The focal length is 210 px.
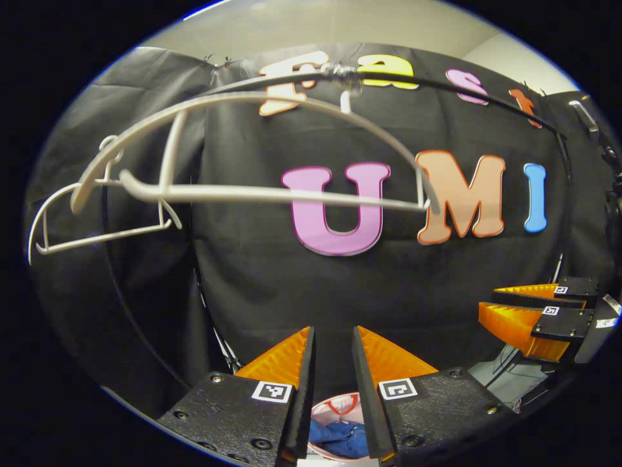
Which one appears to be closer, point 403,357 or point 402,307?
point 403,357

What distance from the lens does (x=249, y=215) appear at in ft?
2.00

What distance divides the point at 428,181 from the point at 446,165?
0.33 metres

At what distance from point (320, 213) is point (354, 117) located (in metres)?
0.40

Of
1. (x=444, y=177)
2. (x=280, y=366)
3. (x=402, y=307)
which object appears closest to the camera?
(x=280, y=366)

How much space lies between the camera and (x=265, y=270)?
0.61 metres

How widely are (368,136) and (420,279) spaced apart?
494mm

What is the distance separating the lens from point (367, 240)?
0.54 m

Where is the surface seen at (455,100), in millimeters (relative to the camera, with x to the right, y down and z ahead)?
(468, -518, 427)

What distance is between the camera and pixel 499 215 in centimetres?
43.4

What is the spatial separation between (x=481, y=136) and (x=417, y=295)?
61.8 centimetres

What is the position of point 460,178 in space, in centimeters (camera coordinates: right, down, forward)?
(40.6, -17.6, 44.3)

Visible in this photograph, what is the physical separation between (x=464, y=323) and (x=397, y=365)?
25.75 inches

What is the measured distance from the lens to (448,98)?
433 mm

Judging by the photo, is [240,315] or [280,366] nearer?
[280,366]

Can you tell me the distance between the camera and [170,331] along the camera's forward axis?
19.43 inches

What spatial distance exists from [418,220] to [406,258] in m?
0.12

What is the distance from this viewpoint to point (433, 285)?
20.09 inches

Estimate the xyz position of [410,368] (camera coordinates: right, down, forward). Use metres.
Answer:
(0.049, 0.079, 0.076)

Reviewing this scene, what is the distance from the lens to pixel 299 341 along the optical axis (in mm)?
121

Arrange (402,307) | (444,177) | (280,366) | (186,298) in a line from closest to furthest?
(280,366) → (444,177) → (402,307) → (186,298)

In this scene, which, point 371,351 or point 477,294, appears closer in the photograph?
point 371,351

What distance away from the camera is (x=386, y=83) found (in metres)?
0.48
